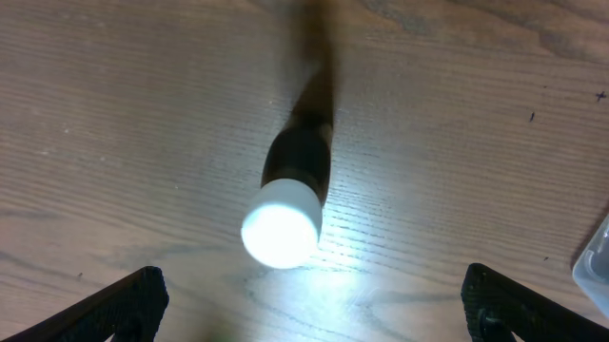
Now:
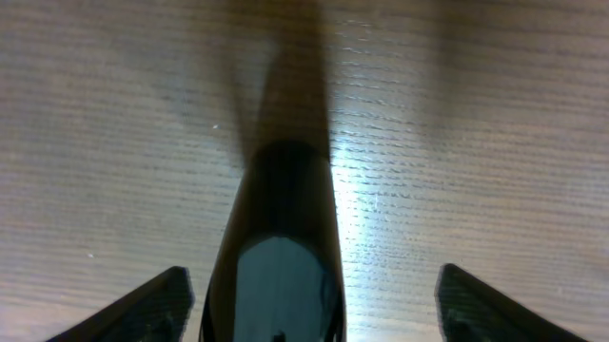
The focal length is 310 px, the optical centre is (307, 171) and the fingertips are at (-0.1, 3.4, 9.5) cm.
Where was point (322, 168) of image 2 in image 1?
[326, 132]
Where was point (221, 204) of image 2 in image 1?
[264, 153]
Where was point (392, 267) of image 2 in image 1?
[370, 213]
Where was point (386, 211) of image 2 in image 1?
[365, 166]
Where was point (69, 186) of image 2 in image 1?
[178, 135]
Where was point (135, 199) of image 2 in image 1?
[215, 146]
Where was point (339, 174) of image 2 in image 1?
[336, 137]
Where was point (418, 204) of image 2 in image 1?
[385, 163]
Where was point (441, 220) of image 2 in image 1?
[399, 176]
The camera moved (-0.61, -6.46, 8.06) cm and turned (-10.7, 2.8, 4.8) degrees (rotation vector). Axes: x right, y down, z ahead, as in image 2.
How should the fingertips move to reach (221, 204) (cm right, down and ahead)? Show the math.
In image 1: (264, 153)
Lens distortion: small
Without the rotation = (264, 153) rotated by (10.7, -2.8, -4.8) degrees = (243, 98)
Shift in y = 98 - 204 = -106 px
Pixels from centre = 98 - 171 = -73 px
Depth = (focal length × move down - pixels from centre × move ahead) / shift = (310 × (-6.46) - (-73) × 8.06) / (-106) = (-2002.6 - (-588.38)) / (-106) = -1414.22 / (-106) = 13.3 cm
Right of the camera = (x - centre x) × depth / focal length = (221 - 307) × 13.3 / 310 = -3.7 cm
Down from the camera = (y - centre y) × depth / focal length = (204 - 171) × 13.3 / 310 = 1.4 cm
From the fingertips = (right, down, depth) - fingertips = (-3.7, 1.4, 13.3) - (-0.1, 3.4, 9.5) = (-3.6, -2.0, 3.8) cm
If I closed now, would that point be between the fingertips? no
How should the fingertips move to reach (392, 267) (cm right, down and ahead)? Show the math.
In image 1: (370, 213)
Lens distortion: small
Without the rotation = (370, 213) rotated by (10.7, -2.8, -4.8) degrees = (355, 150)
Shift in y = 150 - 267 = -117 px
Pixels from centre = 150 - 171 = -21 px
Depth = (focal length × move down - pixels from centre × move ahead) / shift = (310 × (-6.46) - (-21) × 8.06) / (-117) = (-2002.6 - (-169.26)) / (-117) = -1833.34 / (-117) = 15.7 cm
Right of the camera = (x - centre x) × depth / focal length = (392 - 307) × 15.7 / 310 = 4.3 cm
Down from the camera = (y - centre y) × depth / focal length = (267 - 171) × 15.7 / 310 = 4.9 cm
From the fingertips = (right, down, depth) - fingertips = (4.3, 4.9, 15.7) - (-0.1, 3.4, 9.5) = (4.4, 1.5, 6.2) cm
If I closed now, would that point be between the fingertips? no
